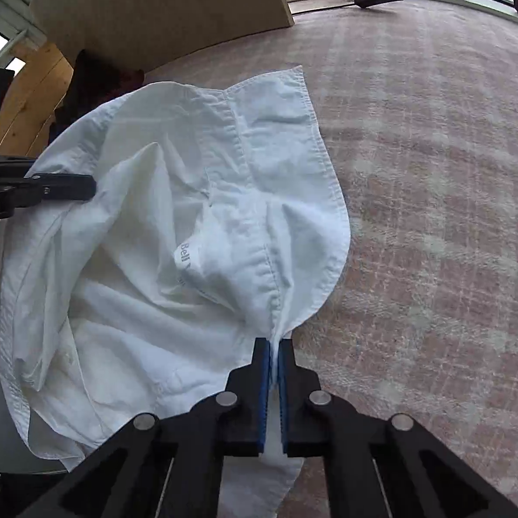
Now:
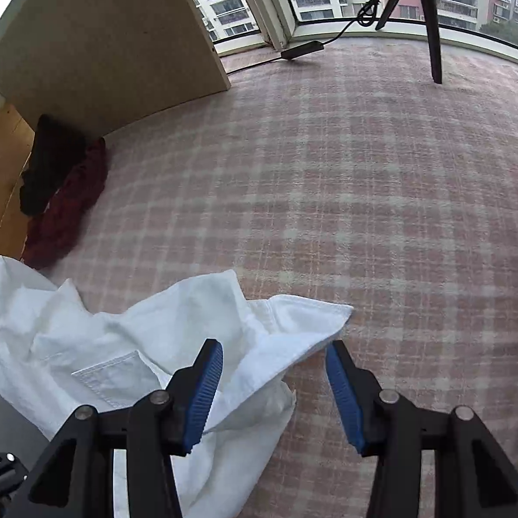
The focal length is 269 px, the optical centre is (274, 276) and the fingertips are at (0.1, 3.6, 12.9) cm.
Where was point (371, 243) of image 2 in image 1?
[474, 201]
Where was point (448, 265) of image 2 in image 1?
out of view
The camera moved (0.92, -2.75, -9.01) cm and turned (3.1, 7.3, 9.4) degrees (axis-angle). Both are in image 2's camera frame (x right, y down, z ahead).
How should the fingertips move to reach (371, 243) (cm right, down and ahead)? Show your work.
In image 1: (474, 201)
Lens distortion: too large to triangulate
Estimated depth: about 23.5 cm
Right of the camera: about 9.0 cm
Down from the camera: about -3.0 cm
From the fingertips = (right, down, depth) - fingertips = (9.0, -3.0, 23.5) - (0.1, 3.6, 12.9) = (8.9, -6.6, 10.6) cm
If I closed now, would that point be between the fingertips? no
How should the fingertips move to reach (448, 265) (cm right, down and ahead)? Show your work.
In image 1: out of view, so can't triangulate
Estimated depth: about 20.7 cm
Right of the camera: about 15.8 cm
Down from the camera: about -1.0 cm
From the fingertips = (right, down, depth) - fingertips = (15.8, -1.0, 20.7) - (0.1, 3.6, 12.9) = (15.7, -4.6, 7.8) cm
If I closed now, would that point be between the fingertips? no
